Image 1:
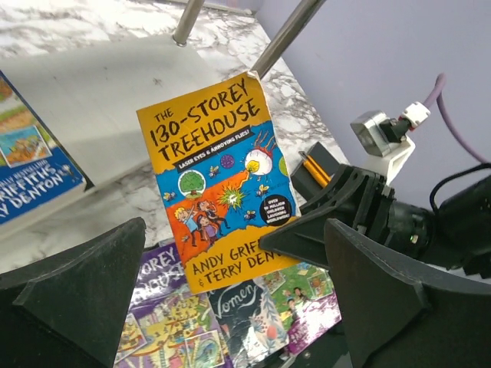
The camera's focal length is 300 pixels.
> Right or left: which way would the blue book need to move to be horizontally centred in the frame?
Right
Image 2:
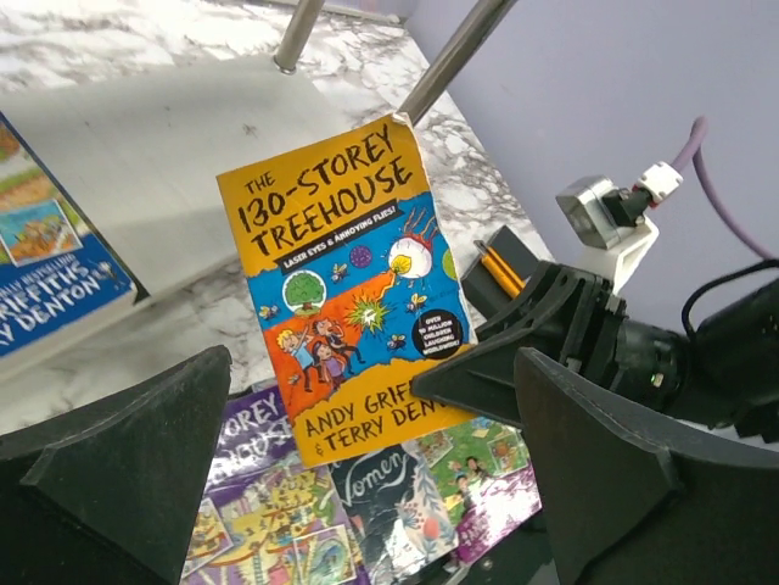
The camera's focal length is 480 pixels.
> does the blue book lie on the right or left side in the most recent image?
Left
